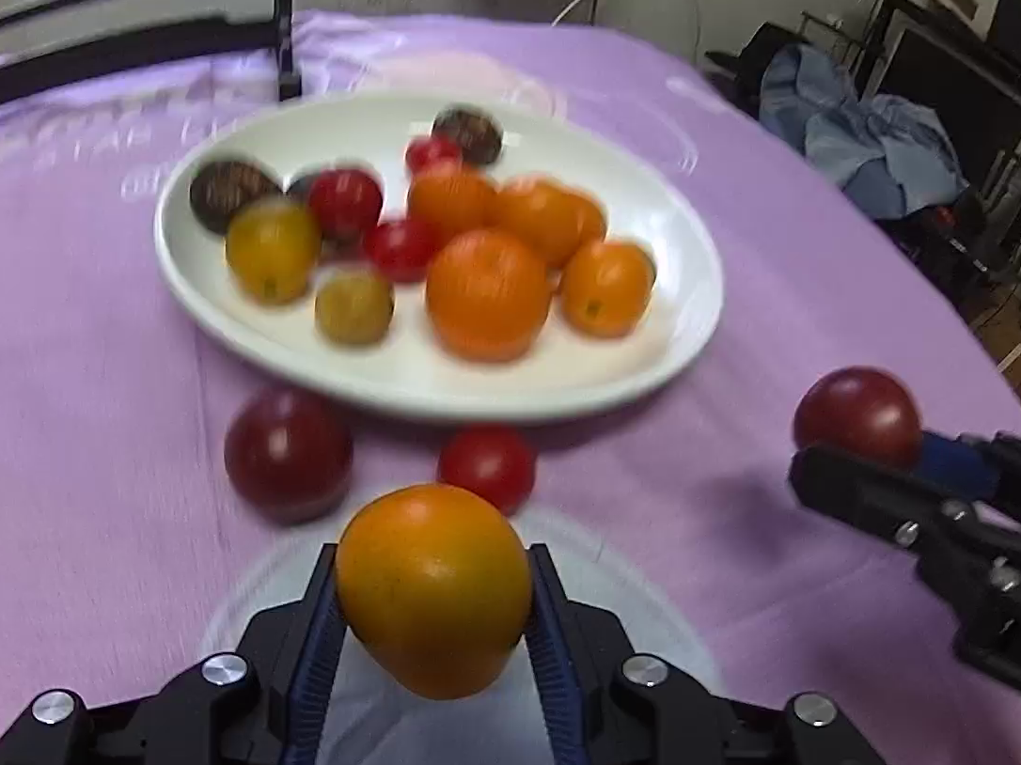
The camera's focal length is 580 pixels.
<question>Direction check: does moving the plate at (x=684, y=336) to the orange fruit at (x=431, y=585) mean going left or right in the image?
Options: left | right</question>
<answer>left</answer>
<question>Would a person carrying the plate at (x=684, y=336) over to the red tomato at (x=486, y=463) have to move it toward the right or the left side of the photo?
Options: right | left</question>
<answer>left</answer>
<question>Would the gripper, opening to 7 centimetres, be wide enough for the orange fruit at (x=431, y=585)?
Options: Yes | No</question>
<answer>Yes</answer>
<question>In terms of distance from the camera, is the orange fruit at (x=431, y=585) closer or farther than the red tomato at (x=486, y=463)?
Options: closer | farther</question>
<answer>closer</answer>
<question>In camera depth, does carrying the plate at (x=684, y=336) to the orange fruit at (x=431, y=585) take it farther from the lens or closer to the lens?
Options: closer | farther</question>
<answer>closer</answer>
<question>Which is it in the photo: is the orange fruit at (x=431, y=585) up or down from the red tomato at (x=486, y=463)?
Options: up | down</question>
<answer>down</answer>
